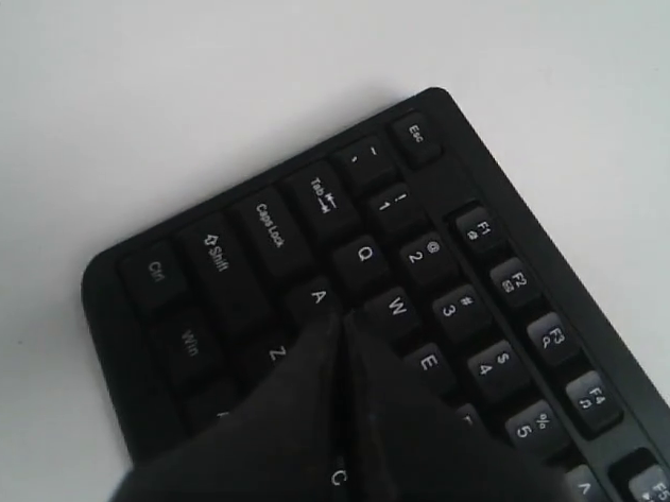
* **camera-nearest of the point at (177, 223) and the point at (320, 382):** The point at (320, 382).
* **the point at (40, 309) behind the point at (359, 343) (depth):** 2.9 inches.
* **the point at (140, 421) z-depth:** 6.0 inches.
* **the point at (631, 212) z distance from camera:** 7.4 inches.
